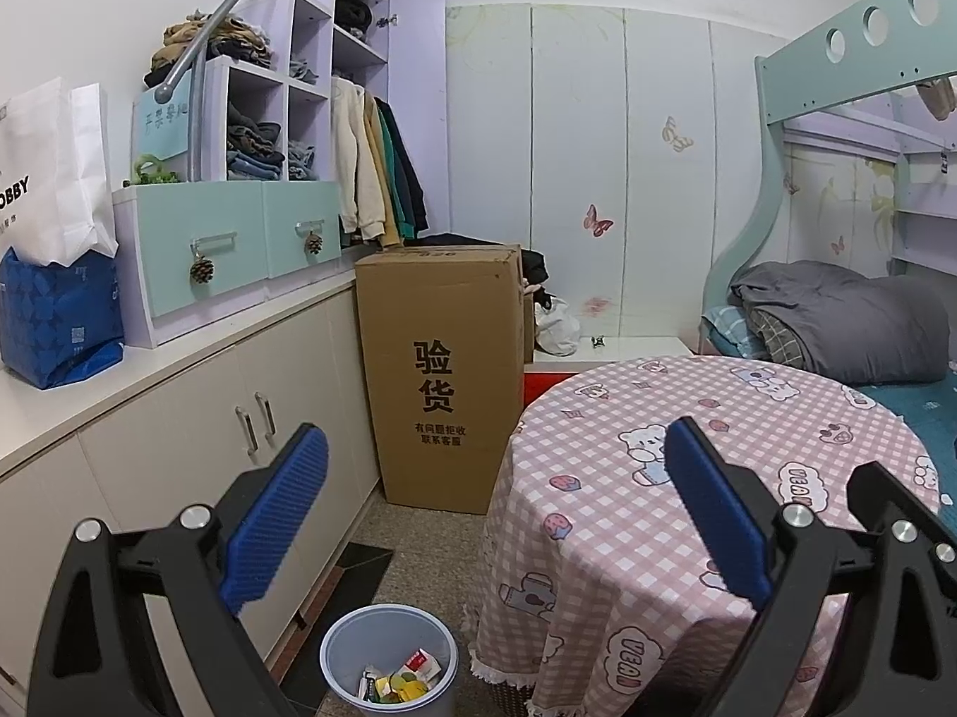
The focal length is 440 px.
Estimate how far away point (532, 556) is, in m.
0.360
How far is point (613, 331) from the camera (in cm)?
181.2
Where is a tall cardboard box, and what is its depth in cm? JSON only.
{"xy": [437, 312], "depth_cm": 114.0}
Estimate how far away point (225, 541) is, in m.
0.062
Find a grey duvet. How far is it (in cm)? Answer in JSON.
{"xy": [864, 331], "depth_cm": 100.7}
